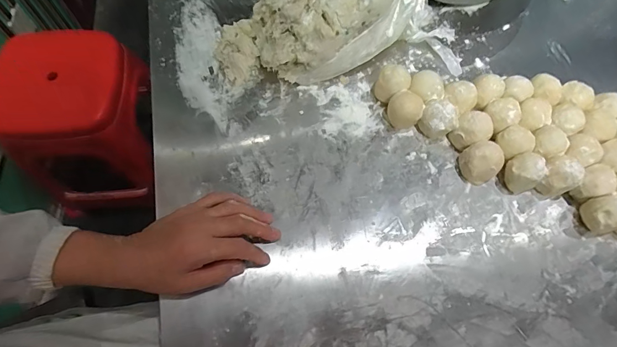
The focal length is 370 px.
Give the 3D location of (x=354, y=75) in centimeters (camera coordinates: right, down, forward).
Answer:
(6.4, -13.6, 51.8)

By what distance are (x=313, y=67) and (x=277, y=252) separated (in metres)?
0.236

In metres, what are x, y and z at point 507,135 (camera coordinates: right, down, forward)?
(0.239, -0.046, 0.446)

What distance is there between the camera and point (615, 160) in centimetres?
43.8

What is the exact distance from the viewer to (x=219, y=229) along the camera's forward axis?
0.381 meters

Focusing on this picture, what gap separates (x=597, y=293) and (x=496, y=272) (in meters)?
0.115

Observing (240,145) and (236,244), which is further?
(240,145)

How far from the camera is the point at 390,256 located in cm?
42.6

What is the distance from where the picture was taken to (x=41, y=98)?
93.9cm

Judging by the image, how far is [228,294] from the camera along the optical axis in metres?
0.407

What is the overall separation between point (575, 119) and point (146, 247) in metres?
0.511

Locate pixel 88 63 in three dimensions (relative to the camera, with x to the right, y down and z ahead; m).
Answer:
(-0.553, -0.276, 0.936)

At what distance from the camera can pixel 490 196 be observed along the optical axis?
45.8 centimetres

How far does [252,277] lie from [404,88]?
0.294 metres

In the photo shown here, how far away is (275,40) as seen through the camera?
470 millimetres

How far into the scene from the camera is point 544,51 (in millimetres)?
549

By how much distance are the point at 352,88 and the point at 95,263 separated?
0.369m

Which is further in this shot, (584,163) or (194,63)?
(194,63)

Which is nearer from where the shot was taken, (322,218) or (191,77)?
(322,218)

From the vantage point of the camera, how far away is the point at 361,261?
1.388 feet

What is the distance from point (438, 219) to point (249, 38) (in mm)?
343

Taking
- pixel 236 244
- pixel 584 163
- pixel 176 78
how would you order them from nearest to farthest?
1. pixel 236 244
2. pixel 584 163
3. pixel 176 78

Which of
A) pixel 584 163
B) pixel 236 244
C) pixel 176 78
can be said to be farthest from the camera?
pixel 176 78
